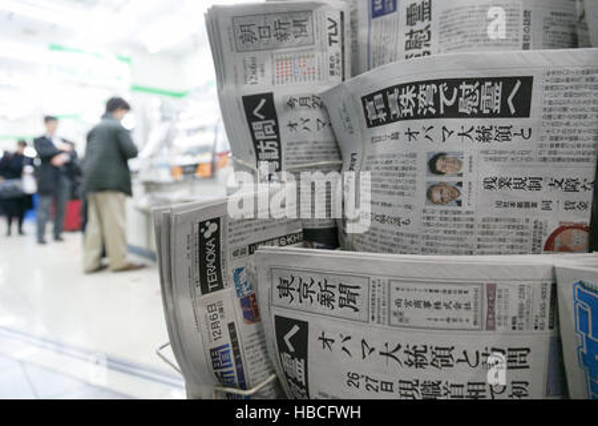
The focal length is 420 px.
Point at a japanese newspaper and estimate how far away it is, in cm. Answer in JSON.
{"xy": [409, 325], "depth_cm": 37.0}
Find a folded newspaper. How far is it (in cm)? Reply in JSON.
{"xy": [215, 293], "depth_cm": 42.8}
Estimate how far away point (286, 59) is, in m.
0.48
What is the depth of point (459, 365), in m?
0.36
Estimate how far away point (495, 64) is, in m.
0.38
